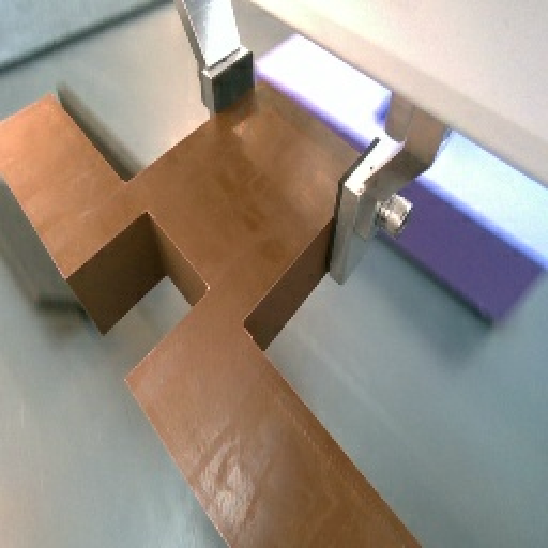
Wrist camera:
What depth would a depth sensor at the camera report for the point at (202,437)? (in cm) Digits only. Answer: 8.5
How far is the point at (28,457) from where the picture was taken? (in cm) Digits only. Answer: 17.8
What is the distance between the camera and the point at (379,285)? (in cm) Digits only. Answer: 24.6
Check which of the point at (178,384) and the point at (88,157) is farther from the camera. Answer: point at (88,157)
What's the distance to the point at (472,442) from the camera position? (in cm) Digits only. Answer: 19.6
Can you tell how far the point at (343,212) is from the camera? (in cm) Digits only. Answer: 11.4
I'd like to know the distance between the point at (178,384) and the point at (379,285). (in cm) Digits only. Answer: 18.8
